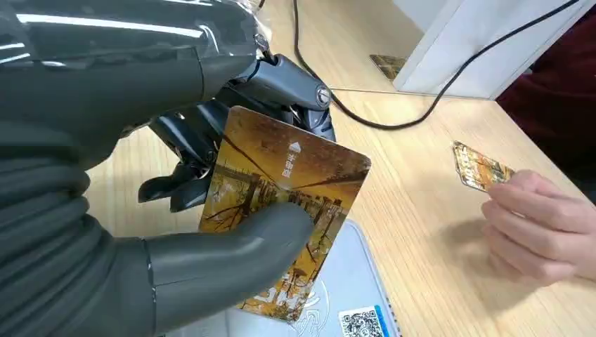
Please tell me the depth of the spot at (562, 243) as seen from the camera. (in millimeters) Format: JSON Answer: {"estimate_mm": 211}
